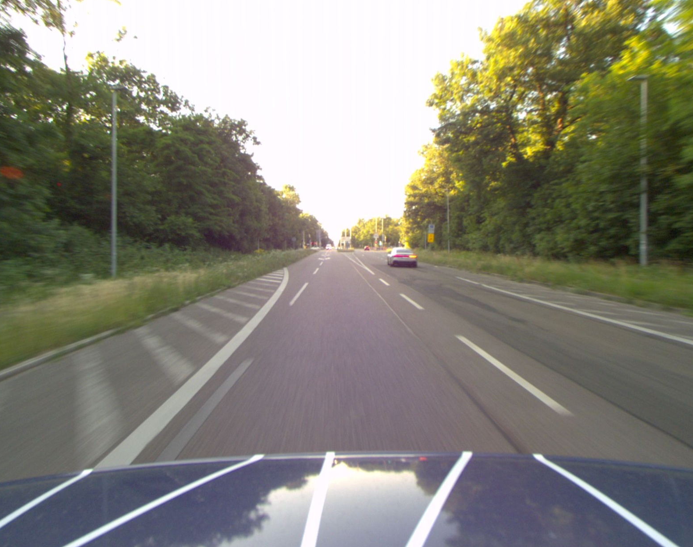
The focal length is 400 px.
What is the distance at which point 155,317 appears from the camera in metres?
9.86

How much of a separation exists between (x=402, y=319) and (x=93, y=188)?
20.4 metres

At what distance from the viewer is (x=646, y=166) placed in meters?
17.5

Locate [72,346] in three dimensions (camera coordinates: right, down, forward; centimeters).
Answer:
(-480, 126, 694)

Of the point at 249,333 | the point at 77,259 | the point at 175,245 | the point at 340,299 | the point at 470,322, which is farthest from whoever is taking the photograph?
the point at 175,245

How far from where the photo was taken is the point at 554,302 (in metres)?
12.3

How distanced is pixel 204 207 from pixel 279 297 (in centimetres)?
2068

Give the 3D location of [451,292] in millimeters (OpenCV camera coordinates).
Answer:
(3568, 618, 14178)

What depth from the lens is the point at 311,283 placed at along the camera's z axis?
18186mm

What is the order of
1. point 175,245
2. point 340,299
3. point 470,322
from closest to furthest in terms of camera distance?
point 470,322 → point 340,299 → point 175,245

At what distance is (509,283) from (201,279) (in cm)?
1297

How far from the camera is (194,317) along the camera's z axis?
33.5ft

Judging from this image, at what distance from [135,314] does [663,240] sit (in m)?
21.7

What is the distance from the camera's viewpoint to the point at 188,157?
95.2 feet

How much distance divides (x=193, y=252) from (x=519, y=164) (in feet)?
84.6

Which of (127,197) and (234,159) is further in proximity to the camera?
(234,159)

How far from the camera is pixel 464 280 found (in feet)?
62.4

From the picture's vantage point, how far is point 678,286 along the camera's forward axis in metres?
10.7

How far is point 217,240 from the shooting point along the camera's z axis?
43304mm

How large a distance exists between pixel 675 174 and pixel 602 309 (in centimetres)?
992

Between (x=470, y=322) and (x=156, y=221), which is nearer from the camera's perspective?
(x=470, y=322)

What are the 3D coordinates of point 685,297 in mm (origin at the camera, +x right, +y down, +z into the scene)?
(8097, 543, 10080)

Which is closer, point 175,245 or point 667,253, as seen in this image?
point 667,253
